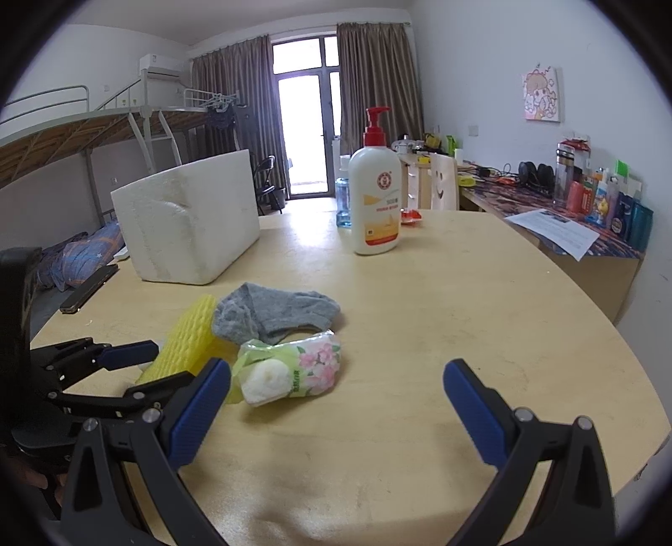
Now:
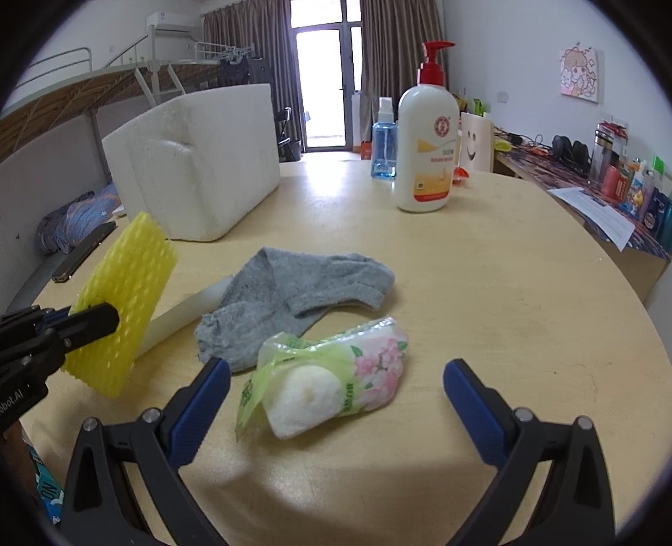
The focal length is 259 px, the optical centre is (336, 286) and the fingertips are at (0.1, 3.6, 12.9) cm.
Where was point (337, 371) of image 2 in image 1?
[287, 361]
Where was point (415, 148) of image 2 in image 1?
[362, 201]
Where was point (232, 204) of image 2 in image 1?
[220, 254]
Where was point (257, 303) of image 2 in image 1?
[239, 324]
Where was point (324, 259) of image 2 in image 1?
[290, 294]
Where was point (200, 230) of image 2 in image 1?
[195, 275]
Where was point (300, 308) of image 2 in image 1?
[270, 328]
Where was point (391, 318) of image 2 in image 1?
[330, 331]
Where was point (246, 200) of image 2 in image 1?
[231, 251]
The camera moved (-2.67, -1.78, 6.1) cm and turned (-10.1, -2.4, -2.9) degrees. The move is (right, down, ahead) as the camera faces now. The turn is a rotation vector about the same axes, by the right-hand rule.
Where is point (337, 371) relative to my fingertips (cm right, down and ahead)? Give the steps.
In image 1: (287, 361)
Lens distortion: small
With the camera's turn undone = (287, 361) rotated by (10.1, 2.4, 2.9) degrees = (297, 311)
Shift in y = 311 - 371 = -60 px
Pixels from centre = 311 - 286 = 25 px
Depth = (focal length * move down - pixels from centre * move ahead) / shift = (259 * (-1.78) - 25 * 6.1) / (-60) = (-461.02 - 152.5) / (-60) = -613.52 / (-60) = 10.2 cm
Right of the camera ≈ 0.1 cm
Down from the camera ≈ 3.5 cm
From the fingertips = (right, down, depth) - fingertips = (0.1, 3.5, 10.2) - (0.1, 3.6, 12.9) = (0.0, -0.1, -2.7) cm
Between the fingers? maybe
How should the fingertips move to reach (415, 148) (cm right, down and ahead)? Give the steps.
In image 1: (362, 201)
Lens distortion: too large to triangulate
Depth ≈ 22.2 cm
Right of the camera ≈ 7.9 cm
Down from the camera ≈ -13.8 cm
From the fingertips = (right, down, depth) - fingertips = (7.9, -13.8, 22.2) - (0.1, 3.6, 12.9) = (7.8, -17.4, 9.3) cm
Between the fingers? no
